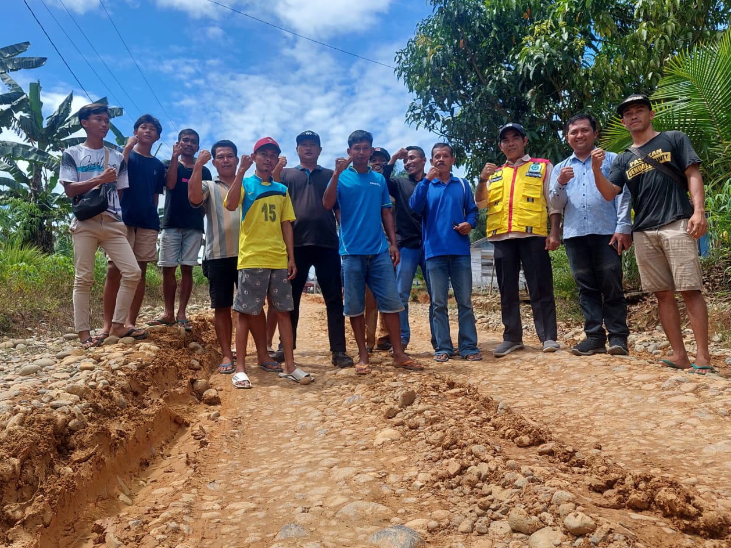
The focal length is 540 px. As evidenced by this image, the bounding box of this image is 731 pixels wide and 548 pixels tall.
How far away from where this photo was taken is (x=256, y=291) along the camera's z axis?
4076 millimetres

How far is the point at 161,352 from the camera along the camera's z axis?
403cm

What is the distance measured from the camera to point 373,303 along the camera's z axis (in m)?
5.30

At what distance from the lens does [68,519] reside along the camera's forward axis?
2.09 m

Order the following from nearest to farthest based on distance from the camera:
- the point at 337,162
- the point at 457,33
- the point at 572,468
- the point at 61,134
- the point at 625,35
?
the point at 572,468 < the point at 337,162 < the point at 625,35 < the point at 457,33 < the point at 61,134

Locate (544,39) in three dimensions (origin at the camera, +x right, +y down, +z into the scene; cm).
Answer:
(260, -344, 801)

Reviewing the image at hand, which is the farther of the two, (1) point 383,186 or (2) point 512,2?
(2) point 512,2

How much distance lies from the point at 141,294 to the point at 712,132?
600cm

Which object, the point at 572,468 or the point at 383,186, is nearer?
the point at 572,468

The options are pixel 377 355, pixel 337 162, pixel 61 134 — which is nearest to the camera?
pixel 337 162

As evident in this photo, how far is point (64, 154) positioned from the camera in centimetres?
395

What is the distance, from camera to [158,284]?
31.0ft

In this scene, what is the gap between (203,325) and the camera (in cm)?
581

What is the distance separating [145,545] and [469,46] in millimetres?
9291

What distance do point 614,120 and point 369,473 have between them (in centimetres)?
556

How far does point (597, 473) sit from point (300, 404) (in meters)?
1.92

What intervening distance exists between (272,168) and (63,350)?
6.93 feet

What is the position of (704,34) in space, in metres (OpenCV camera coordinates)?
(4.39, -3.12, 7.27)

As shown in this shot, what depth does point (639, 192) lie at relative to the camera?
3.97 m

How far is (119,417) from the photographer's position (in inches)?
113

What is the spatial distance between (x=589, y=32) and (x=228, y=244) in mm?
6799

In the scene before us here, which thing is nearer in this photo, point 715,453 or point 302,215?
point 715,453

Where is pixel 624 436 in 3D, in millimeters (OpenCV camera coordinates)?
(1189, 749, 2604)
